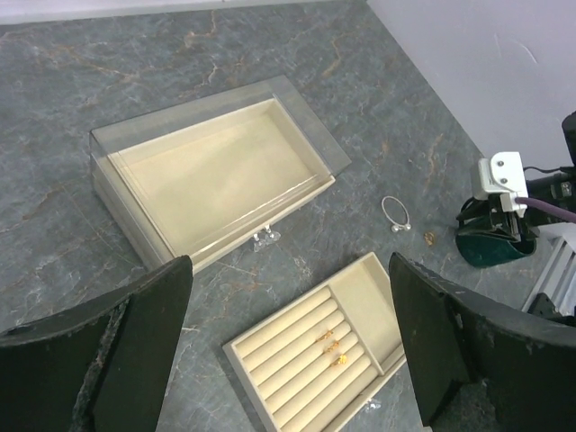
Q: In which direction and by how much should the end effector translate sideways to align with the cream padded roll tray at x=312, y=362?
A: 2.3 cm right
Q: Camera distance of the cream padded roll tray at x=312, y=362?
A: 38.9 cm
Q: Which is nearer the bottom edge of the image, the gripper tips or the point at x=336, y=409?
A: the point at x=336, y=409
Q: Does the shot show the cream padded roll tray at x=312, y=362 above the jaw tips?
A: no
